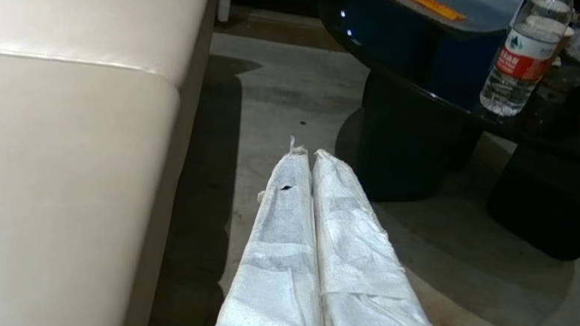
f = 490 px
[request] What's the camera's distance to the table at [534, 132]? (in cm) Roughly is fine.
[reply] 73 cm
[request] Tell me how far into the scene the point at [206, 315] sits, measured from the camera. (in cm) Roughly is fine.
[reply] 88 cm
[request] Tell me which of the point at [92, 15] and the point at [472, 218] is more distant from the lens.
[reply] the point at [472, 218]
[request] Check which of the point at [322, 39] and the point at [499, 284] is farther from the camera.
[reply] the point at [322, 39]
